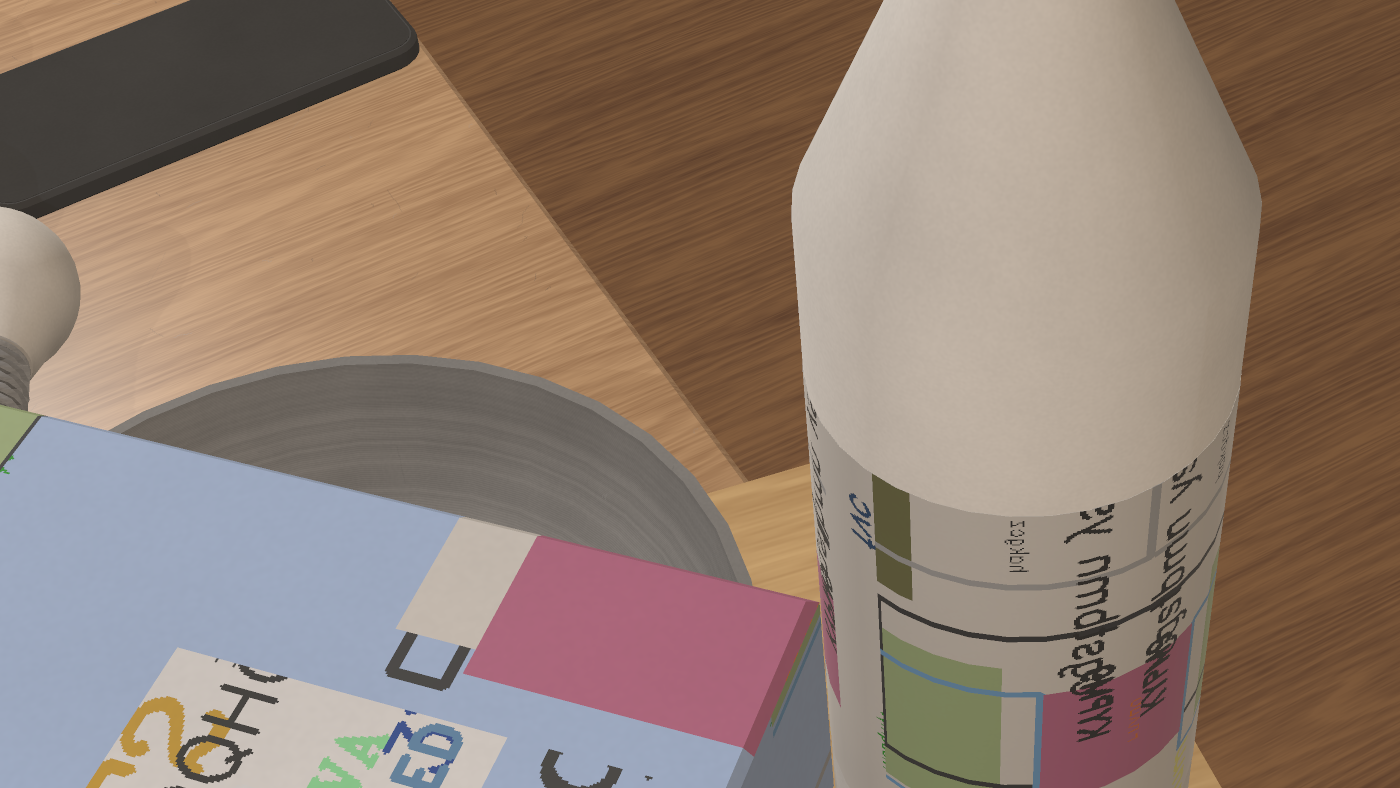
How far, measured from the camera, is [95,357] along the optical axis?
24.74 inches

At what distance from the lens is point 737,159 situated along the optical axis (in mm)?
1970

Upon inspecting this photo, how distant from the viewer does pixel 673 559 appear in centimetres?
51.2

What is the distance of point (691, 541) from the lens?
0.507 m

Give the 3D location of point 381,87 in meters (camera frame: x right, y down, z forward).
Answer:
(-0.102, -0.098, 0.704)

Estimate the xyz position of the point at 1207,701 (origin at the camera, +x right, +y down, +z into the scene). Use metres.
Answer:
(0.352, 0.213, 1.526)

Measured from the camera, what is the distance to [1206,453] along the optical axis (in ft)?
1.207

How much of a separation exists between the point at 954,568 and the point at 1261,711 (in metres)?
1.208

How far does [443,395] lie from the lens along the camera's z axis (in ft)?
1.778

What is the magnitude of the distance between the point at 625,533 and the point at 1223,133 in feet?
0.726

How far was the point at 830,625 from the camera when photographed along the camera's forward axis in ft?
1.392

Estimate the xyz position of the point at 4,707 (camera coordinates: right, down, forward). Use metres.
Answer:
(-0.053, 0.024, 0.169)

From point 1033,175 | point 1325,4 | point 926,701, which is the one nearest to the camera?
point 1033,175

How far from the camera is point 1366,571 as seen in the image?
5.223 ft

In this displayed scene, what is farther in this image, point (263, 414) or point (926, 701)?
point (263, 414)

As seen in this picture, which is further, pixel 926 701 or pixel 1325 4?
pixel 1325 4

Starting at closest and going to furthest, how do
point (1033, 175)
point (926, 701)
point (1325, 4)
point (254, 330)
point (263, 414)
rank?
point (1033, 175) < point (926, 701) < point (263, 414) < point (254, 330) < point (1325, 4)

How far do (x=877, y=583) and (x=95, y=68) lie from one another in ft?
1.364

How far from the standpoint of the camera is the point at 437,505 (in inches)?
21.58

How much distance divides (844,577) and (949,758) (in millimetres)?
43

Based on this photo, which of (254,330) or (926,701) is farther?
(254,330)

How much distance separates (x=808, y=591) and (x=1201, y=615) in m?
0.152
